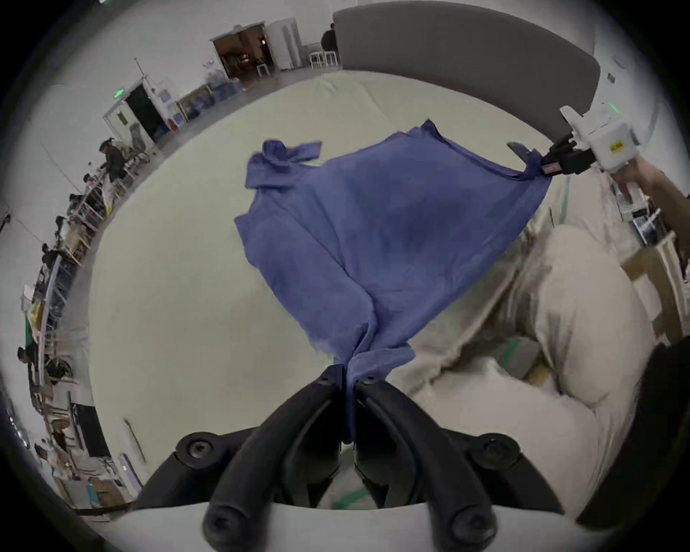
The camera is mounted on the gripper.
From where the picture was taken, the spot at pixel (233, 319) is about 316 mm away.
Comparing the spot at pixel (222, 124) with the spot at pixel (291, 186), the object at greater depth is the spot at pixel (222, 124).
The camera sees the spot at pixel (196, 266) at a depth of 360 mm.
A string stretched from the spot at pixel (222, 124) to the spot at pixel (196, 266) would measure 942 mm.
